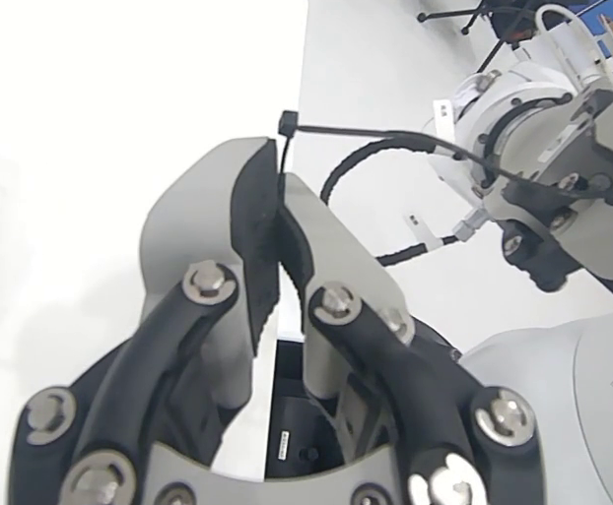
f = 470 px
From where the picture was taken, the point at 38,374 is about 0.277 metres away.
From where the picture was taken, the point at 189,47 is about 0.438 metres away.
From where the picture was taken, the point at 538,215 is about 0.167 metres away.
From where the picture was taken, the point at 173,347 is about 0.082 metres away.
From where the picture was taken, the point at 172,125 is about 0.398 metres away.
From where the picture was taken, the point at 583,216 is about 0.147 metres away.
